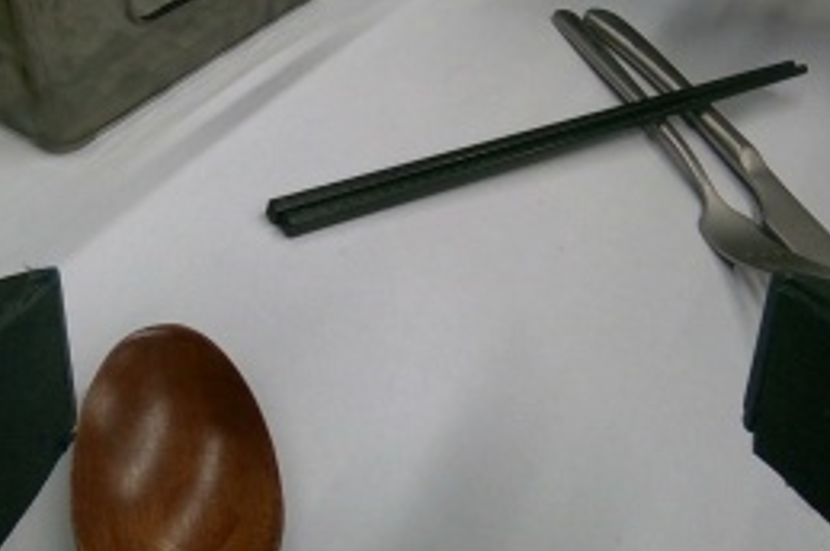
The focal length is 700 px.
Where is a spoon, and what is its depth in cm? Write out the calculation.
Pixel: (177, 504)
Edge pixels: (72, 477), (277, 477)
Apparent span = 277 − 72 = 205 px
True span ≈ 4.2 cm
Distance = focal length × true span / apparent span = 700 × 4.2 / 205 = 14.3 cm
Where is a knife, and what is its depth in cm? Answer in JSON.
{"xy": [793, 222], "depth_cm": 23.5}
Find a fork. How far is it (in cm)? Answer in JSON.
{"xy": [745, 245], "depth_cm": 22.8}
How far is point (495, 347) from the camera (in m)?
0.193
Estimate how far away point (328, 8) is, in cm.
30.4
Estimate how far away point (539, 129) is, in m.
0.249
